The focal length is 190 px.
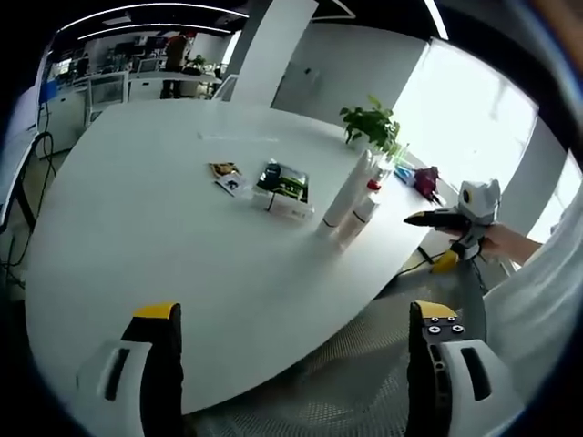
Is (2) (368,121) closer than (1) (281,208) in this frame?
No

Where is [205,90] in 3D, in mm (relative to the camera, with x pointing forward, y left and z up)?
(3166, 1950, 2774)

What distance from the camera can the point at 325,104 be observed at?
8.963ft

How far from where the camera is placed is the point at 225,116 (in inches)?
27.83

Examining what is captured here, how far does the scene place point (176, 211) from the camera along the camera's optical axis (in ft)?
0.897

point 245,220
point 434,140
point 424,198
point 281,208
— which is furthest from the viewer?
point 434,140

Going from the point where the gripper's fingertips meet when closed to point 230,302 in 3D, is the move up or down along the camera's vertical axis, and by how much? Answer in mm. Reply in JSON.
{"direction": "down", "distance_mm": 52}

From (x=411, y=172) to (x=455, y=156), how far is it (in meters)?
1.385

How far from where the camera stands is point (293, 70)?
9.677 feet

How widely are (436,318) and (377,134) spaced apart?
1.039 m

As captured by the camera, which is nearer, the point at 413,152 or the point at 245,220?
the point at 245,220

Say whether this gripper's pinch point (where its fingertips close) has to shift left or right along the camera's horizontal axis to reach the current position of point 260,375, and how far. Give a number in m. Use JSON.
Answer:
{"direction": "left", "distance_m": 0.036}

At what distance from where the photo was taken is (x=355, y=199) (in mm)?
317

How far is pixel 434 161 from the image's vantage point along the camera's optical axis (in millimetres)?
1856

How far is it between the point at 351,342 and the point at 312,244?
0.182 metres

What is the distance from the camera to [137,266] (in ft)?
0.596

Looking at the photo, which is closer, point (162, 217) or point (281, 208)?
point (162, 217)

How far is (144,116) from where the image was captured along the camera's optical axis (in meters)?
0.493

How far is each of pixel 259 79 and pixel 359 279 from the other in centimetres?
304.6

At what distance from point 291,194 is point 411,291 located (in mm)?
333

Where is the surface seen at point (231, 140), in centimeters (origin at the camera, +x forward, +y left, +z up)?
(54.1, 19.7, 24.1)

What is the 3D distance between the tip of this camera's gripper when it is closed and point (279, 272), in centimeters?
15.0

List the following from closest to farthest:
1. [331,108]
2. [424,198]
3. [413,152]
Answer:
[424,198] < [413,152] < [331,108]

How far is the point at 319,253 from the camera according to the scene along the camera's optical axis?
1.082 ft

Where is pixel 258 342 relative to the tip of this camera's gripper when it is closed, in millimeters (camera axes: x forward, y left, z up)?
(60, 40, -92)

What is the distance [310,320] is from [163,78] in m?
2.580

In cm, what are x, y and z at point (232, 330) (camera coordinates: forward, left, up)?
(18.4, 7.1, -12.8)
